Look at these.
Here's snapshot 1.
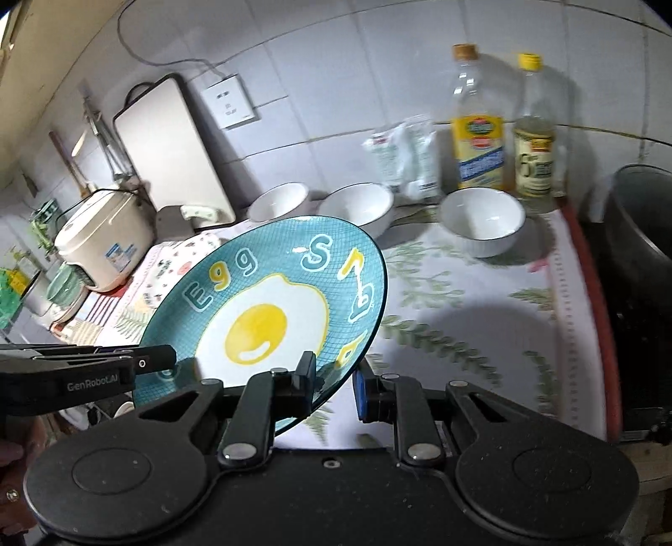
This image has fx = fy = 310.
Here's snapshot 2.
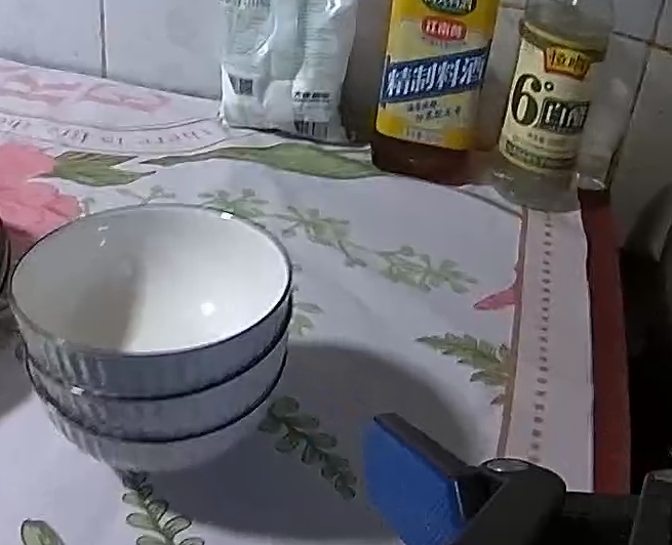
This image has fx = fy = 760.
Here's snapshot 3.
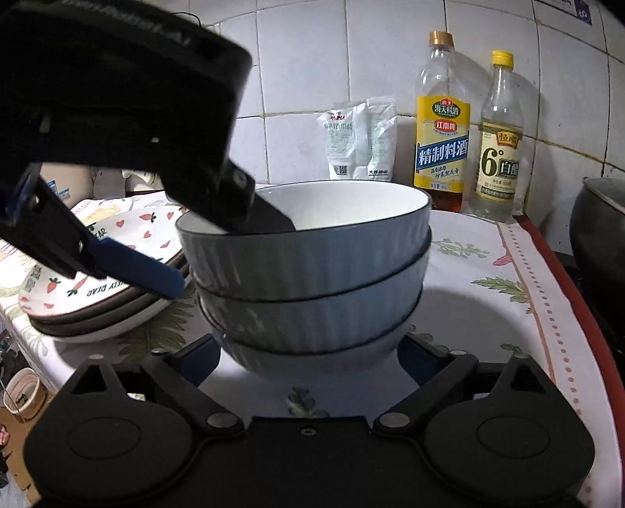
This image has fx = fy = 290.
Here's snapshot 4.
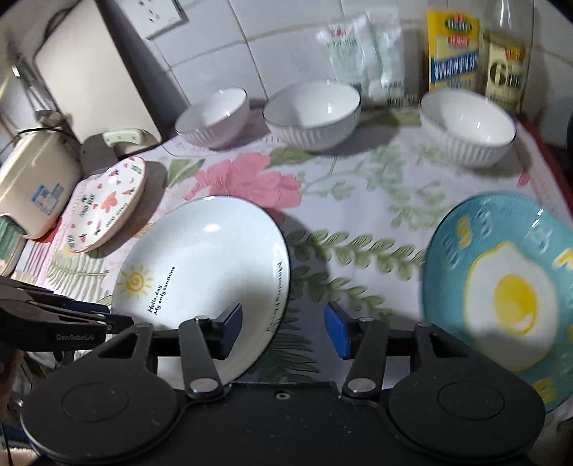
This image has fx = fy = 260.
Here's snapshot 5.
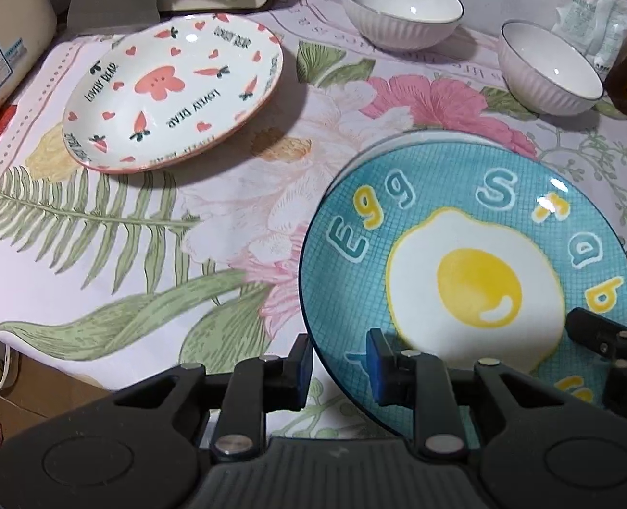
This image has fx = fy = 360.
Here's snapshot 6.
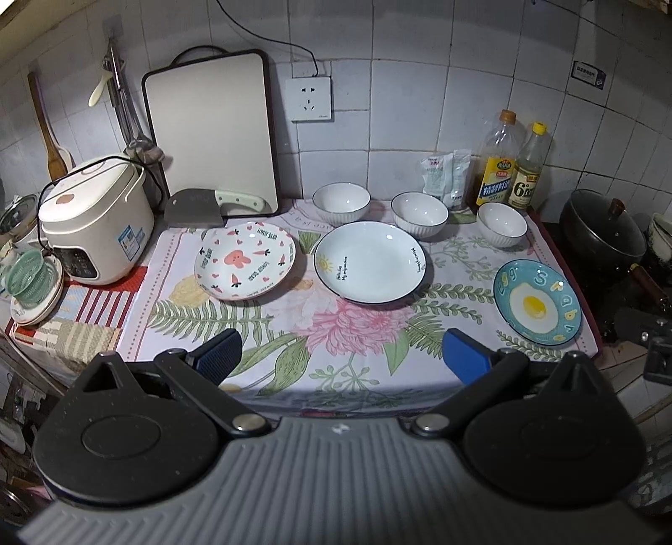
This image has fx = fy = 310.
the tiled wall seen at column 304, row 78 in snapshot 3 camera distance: 399 mm
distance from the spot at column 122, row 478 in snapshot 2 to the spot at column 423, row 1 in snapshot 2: 362 mm
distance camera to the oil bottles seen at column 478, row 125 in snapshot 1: 348 mm
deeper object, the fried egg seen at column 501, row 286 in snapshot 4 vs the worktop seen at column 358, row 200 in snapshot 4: the worktop
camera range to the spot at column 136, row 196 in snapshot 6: 566 mm
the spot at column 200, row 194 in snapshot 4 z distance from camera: 341 mm
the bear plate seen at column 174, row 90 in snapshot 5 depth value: 284 mm
